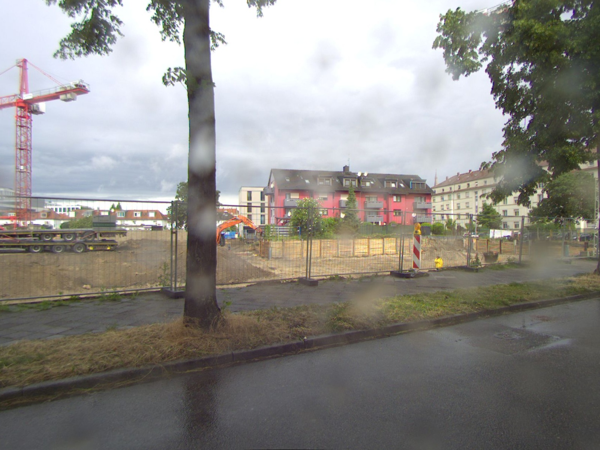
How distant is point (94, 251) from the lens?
28.0 m

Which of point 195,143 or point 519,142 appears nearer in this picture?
point 195,143

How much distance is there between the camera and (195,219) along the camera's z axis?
480cm

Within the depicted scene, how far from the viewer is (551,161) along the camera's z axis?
457 inches

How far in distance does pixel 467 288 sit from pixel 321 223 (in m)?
45.9

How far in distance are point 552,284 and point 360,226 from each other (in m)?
52.2

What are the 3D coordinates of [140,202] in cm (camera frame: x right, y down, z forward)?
(-335, -46, 764)

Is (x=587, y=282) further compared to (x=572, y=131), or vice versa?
(x=572, y=131)

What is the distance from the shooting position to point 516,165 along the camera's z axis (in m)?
12.3

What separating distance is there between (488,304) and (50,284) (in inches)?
1076

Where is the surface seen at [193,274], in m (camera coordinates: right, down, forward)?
(-1.41, 0.63, 4.83)

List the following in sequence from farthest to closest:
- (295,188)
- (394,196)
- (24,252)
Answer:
(394,196) > (295,188) > (24,252)

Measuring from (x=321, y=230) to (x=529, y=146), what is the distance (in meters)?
43.0

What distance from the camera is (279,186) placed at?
6980 cm

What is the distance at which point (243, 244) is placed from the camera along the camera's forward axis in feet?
195

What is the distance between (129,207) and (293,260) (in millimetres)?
34190

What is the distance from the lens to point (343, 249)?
54.5m

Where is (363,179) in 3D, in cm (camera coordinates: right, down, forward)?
(1303, -897, 7580)

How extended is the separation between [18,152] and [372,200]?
242ft

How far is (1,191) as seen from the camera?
6310 mm

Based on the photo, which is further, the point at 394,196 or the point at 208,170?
the point at 394,196

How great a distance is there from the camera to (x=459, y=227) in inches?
518

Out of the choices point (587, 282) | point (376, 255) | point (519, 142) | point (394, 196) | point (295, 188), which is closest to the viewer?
point (587, 282)
